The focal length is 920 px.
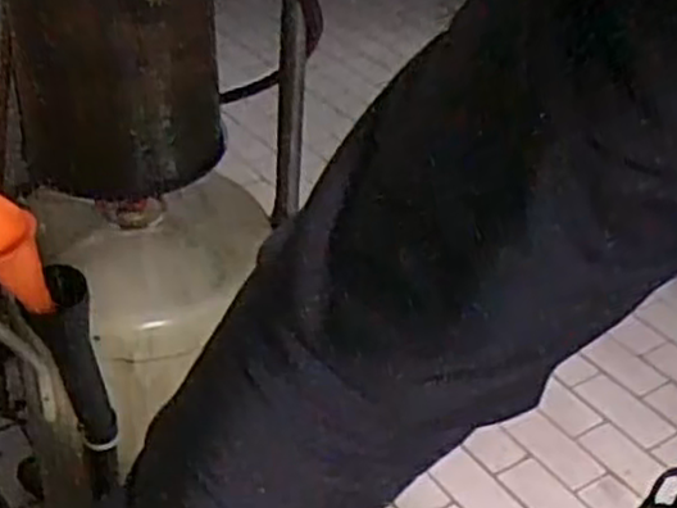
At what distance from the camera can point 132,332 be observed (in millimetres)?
1088

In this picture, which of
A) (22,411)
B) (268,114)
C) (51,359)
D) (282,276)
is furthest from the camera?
(268,114)

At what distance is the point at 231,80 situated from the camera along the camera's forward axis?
1195 millimetres

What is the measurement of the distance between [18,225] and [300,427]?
2.197 ft

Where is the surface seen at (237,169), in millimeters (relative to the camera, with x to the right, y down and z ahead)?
(-283, -235, 2611)

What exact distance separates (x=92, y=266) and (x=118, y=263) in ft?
0.11

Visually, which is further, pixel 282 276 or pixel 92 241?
pixel 92 241

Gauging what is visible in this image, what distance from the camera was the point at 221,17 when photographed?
1.06 meters

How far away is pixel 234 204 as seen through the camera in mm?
1208

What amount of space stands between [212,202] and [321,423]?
0.87 metres

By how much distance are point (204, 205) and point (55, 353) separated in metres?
0.27

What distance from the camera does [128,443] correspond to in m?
1.13

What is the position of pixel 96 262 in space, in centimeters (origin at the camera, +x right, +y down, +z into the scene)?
(-29.2, 0.9, 109.9)

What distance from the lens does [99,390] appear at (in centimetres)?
110.1

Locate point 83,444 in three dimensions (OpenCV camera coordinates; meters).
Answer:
(-0.319, 0.240, 1.123)

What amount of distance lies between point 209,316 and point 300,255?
80.2cm

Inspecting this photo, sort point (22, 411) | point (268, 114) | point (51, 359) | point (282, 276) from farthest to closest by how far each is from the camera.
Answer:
point (268, 114) → point (22, 411) → point (51, 359) → point (282, 276)

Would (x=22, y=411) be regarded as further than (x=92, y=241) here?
Yes

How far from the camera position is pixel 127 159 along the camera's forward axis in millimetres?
1083

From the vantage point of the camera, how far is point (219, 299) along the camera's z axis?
1146 millimetres

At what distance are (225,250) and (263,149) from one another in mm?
1465

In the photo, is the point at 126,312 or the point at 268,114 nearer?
the point at 126,312

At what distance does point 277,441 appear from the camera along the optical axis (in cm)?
34.0
